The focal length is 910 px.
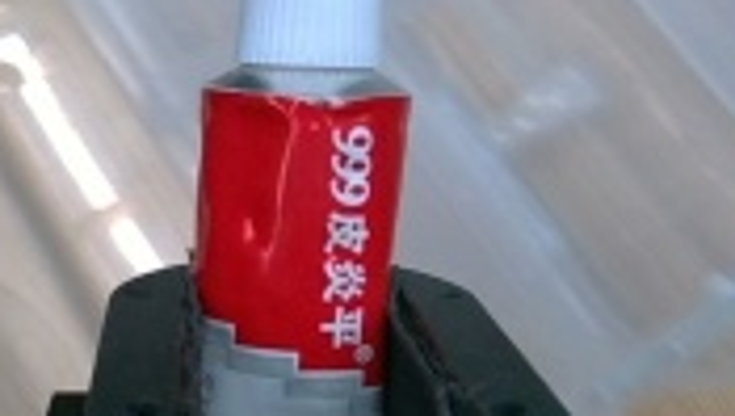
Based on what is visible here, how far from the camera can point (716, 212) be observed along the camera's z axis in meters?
0.360

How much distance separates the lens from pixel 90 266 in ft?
1.004

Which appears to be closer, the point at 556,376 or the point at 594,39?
the point at 556,376

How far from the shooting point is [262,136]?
0.092 m

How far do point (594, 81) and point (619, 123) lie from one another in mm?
19

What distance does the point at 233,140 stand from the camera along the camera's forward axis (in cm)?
9.3

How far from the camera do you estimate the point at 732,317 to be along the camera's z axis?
13.53 inches

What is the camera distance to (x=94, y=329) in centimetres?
29.8

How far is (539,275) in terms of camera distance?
0.336 meters

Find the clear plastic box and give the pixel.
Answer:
[10,77]

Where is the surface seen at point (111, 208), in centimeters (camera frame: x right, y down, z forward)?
(-9.1, 0.0, 31.6)

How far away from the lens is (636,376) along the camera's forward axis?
1.077 ft

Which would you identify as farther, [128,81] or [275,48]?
[128,81]

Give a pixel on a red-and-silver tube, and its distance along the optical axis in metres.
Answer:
[287, 233], 0.092 metres

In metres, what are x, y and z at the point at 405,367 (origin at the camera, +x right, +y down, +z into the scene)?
(0.004, 0.016, 0.093)

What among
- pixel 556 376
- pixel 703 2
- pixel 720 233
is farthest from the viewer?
pixel 703 2

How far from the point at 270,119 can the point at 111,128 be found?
25.2 cm

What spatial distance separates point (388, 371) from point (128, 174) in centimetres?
24.4
